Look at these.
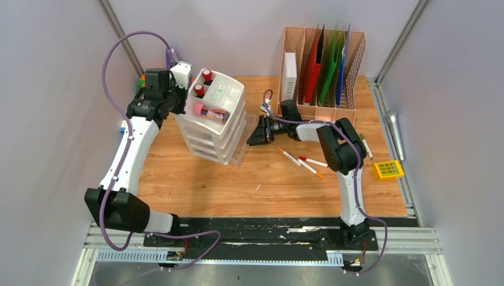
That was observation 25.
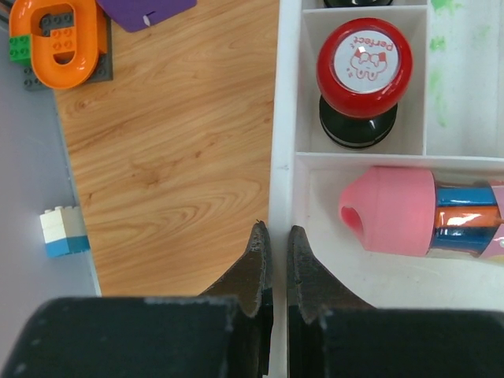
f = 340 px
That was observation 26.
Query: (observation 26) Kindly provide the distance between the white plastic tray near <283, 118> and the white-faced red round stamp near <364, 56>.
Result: 3.9 centimeters
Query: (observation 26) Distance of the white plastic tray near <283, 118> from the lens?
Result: 14.0 centimeters
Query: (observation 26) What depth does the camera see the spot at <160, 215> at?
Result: 44.2 centimeters
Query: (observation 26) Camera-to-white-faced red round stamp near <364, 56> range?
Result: 11.8 centimeters
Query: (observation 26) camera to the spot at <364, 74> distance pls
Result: 11.8 centimeters
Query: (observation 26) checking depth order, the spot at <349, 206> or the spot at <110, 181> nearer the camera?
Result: The spot at <349, 206>
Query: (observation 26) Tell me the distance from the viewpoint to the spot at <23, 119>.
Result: 48.4 centimeters
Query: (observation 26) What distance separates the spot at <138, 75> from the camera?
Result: 45.9 centimeters
